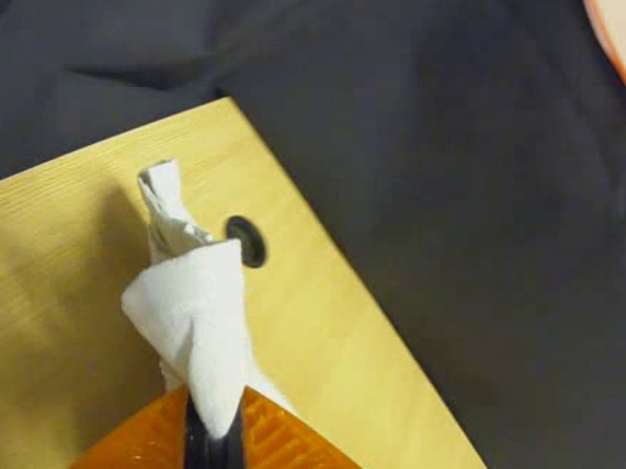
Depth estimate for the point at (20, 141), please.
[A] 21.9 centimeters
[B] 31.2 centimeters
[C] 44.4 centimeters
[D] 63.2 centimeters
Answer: C
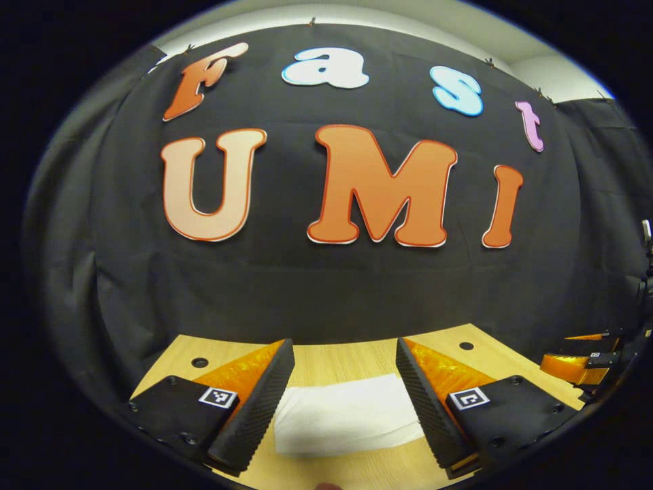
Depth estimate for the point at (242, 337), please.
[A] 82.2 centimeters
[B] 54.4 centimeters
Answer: B
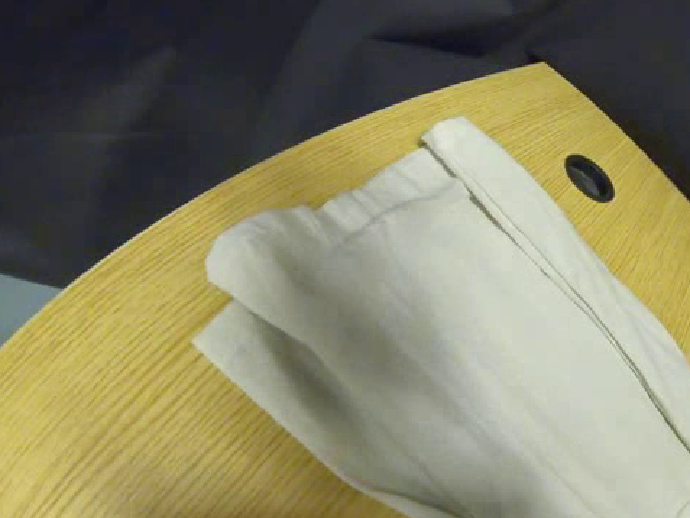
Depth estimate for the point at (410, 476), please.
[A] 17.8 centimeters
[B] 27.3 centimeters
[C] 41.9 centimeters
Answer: A
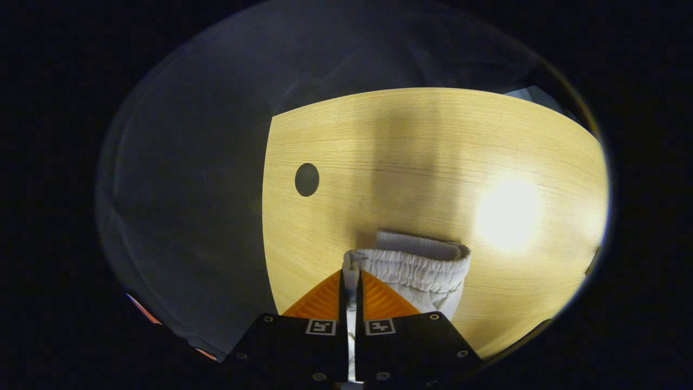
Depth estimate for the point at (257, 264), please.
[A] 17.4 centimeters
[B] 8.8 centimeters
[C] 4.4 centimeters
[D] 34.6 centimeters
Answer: D
